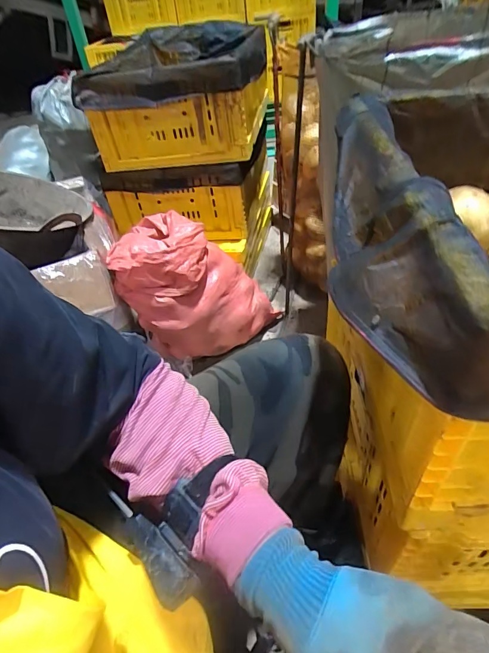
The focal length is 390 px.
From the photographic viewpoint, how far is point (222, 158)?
3.393 feet

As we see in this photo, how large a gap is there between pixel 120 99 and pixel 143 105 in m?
0.054

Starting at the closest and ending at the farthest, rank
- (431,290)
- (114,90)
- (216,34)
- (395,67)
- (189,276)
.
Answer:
(431,290) < (395,67) < (189,276) < (114,90) < (216,34)

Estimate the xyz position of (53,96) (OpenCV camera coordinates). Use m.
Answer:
(-0.616, -0.739, 1.244)

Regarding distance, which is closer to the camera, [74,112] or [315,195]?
[315,195]

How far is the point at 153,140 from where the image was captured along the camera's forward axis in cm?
104.6

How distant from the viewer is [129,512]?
0.346 meters

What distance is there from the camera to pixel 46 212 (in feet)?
4.078

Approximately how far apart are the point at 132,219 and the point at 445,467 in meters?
1.180

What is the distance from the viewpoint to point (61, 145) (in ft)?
4.258

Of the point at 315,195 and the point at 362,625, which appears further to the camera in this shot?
the point at 315,195

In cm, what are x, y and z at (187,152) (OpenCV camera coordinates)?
(-15.3, -46.7, 103.7)

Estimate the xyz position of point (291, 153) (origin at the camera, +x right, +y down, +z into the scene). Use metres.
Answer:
(0.124, -0.461, 1.027)

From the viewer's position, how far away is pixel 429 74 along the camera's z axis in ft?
1.974

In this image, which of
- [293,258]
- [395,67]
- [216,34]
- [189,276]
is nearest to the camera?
[395,67]

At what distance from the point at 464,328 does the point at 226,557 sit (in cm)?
21.6

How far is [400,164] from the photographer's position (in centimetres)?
29.6

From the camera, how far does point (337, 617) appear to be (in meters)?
0.218

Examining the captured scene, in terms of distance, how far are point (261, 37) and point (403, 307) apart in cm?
133.8

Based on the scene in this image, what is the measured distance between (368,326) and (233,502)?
0.159 meters

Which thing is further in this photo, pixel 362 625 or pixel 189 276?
pixel 189 276

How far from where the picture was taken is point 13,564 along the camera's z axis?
202 millimetres

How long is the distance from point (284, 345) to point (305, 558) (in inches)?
7.85
